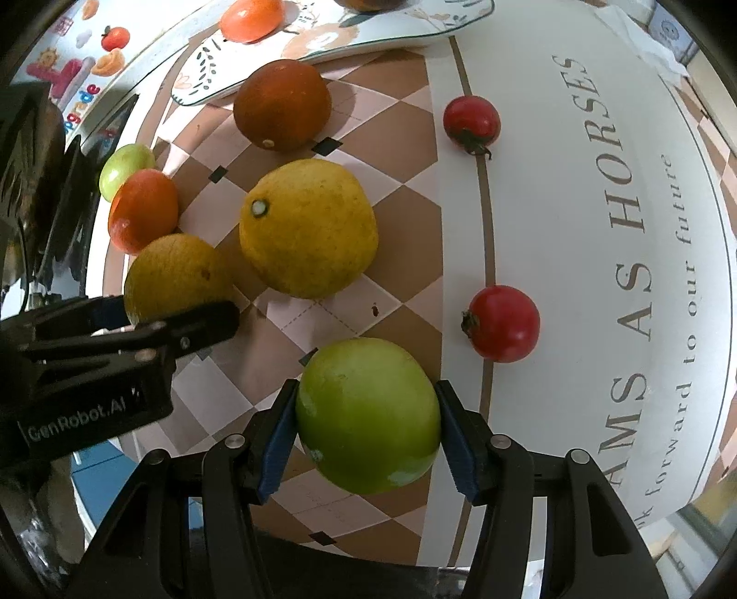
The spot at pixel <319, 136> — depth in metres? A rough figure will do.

From where the picture was taken, the spot at pixel <319, 136> is about 0.14 metres away.

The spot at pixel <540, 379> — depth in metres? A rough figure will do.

Measured from the camera, the spot at pixel <540, 379> is 0.11 metres away.

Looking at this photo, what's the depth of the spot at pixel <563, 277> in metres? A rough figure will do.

From the viewpoint of this photo, the spot at pixel <563, 277> is 0.11 metres away.

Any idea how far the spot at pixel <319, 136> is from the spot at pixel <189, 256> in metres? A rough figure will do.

A string stretched from the spot at pixel <319, 136> to the spot at pixel <189, 256> would measure 0.10 metres.

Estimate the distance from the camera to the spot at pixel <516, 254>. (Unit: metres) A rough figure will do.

The camera sees the spot at pixel <516, 254> at a depth of 0.11 metres.

